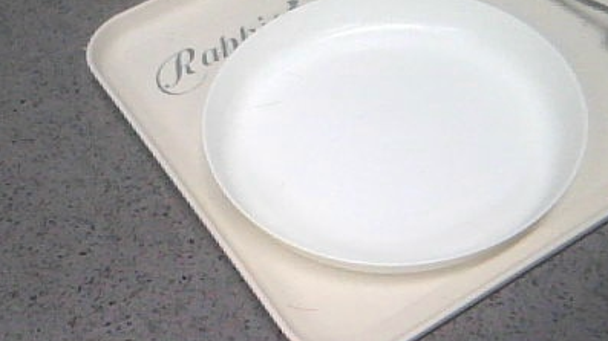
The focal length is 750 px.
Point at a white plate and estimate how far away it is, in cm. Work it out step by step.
Pixel: (395, 130)
Endpoints: (202, 130), (585, 130)
Span in the image = 585 - 202 = 383 px
Physical span ~ 18.2 cm
Depth = focal length * physical span / span in the image = 750 * 18.2 / 383 = 35.6 cm
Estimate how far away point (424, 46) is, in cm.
41.3
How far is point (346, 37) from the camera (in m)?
0.420
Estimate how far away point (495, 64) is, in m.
0.398
